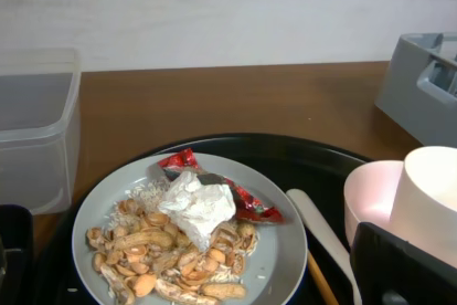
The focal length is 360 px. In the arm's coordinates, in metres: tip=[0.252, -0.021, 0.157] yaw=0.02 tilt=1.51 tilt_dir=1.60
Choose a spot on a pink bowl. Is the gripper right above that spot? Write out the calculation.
Pink bowl: pixel (372, 180)
Spot straight below the gripper: below the image
Error right in the image ≈ 0.165 m
Error up in the image ≈ 0.173 m
Image right, in the arm's axes = (cos(yaw), sin(yaw)) = (cos(0.02), sin(0.02)) = (1.000, 0.020)
Image up, in the arm's axes = (-sin(yaw), cos(yaw)) = (-0.020, 1.000)
Move = error right × image right + error up × image up = 0.165 × (1.000, 0.020) + 0.173 × (-0.020, 1.000) = (0.162, 0.176) m
Target = tip + move = (0.252, -0.021) + (0.162, 0.176) = (0.414, 0.155) m
Distance to move = √(0.162² + 0.176²) = 0.239 m
Lined up (within 0.02 m)? 0.239 ≥ 0.02, so no
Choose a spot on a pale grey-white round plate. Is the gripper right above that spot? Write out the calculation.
Pale grey-white round plate: pixel (276, 263)
Spot straight below the gripper: below the image
Error right in the image ≈ 0.077 m
Error up in the image ≈ 0.118 m
Image right, in the arm's axes = (cos(yaw), sin(yaw)) = (cos(0.02), sin(0.02)) = (1.000, 0.020)
Image up, in the arm's axes = (-sin(yaw), cos(yaw)) = (-0.020, 1.000)
Move = error right × image right + error up × image up = 0.077 × (1.000, 0.020) + 0.118 × (-0.020, 1.000) = (0.075, 0.120) m
Target = tip + move = (0.252, -0.021) + (0.075, 0.120) = (0.327, 0.099) m
Distance to move = √(0.075² + 0.120²) = 0.142 m
Lined up (within 0.02 m)? 0.142 ≥ 0.02, so no
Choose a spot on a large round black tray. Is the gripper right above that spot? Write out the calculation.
Large round black tray: pixel (306, 165)
Spot straight below the gripper: below the image
Error right in the image ≈ 0.138 m
Error up in the image ≈ 0.247 m
Image right, in the arm's axes = (cos(yaw), sin(yaw)) = (cos(0.02), sin(0.02)) = (1.000, 0.020)
Image up, in the arm's axes = (-sin(yaw), cos(yaw)) = (-0.020, 1.000)
Move = error right × image right + error up × image up = 0.138 × (1.000, 0.020) + 0.247 × (-0.020, 1.000) = (0.133, 0.250) m
Target = tip + move = (0.252, -0.021) + (0.133, 0.250) = (0.385, 0.229) m
Distance to move = √(0.133² + 0.250²) = 0.283 m
Lined up (within 0.02 m)? 0.283 ≥ 0.02, so no
